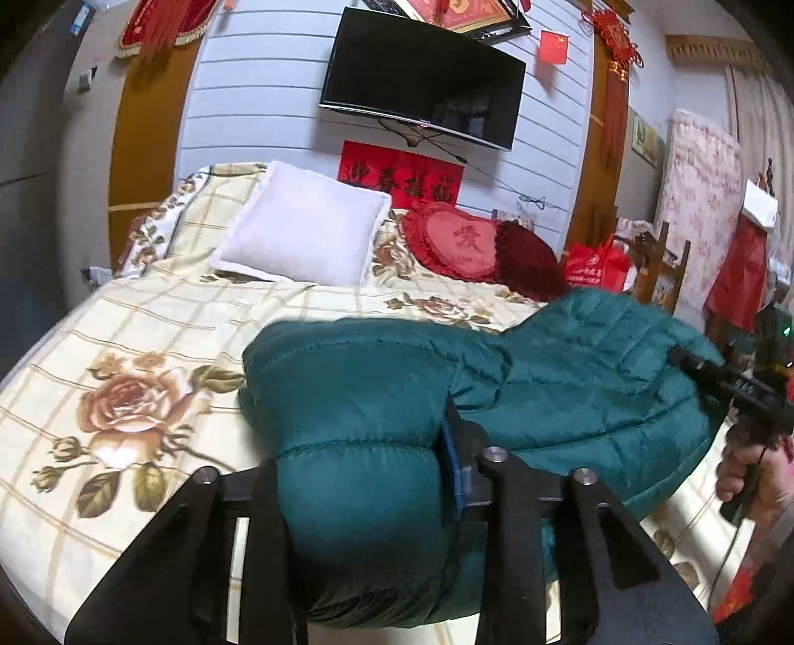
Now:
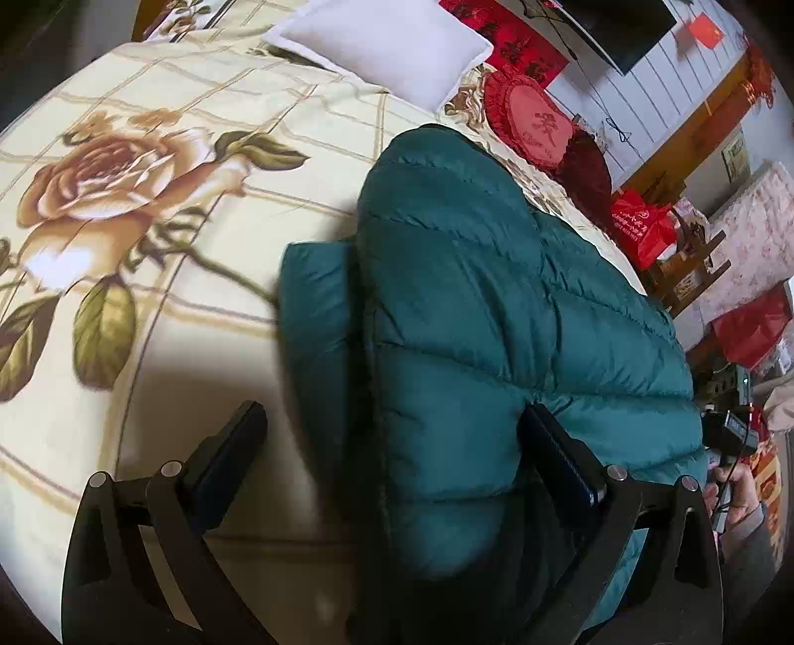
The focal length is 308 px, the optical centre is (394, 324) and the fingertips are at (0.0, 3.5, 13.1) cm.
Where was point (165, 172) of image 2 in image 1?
[165, 402]
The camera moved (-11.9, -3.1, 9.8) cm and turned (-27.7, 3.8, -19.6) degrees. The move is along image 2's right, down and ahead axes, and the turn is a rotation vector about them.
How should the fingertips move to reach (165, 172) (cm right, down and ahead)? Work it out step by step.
Match in image 1: (165, 402)
Lens distortion: too large to triangulate
Depth ≈ 14.4 cm
Right of the camera ≈ -15.3 cm
Down from the camera ≈ -10.2 cm
From the fingertips = (right, down, depth) − fingertips = (-15.3, -10.2, 14.4) − (0.0, 3.5, 13.1) = (-15.3, -13.7, 1.3) cm
Would closing now pinch that exact spot? no
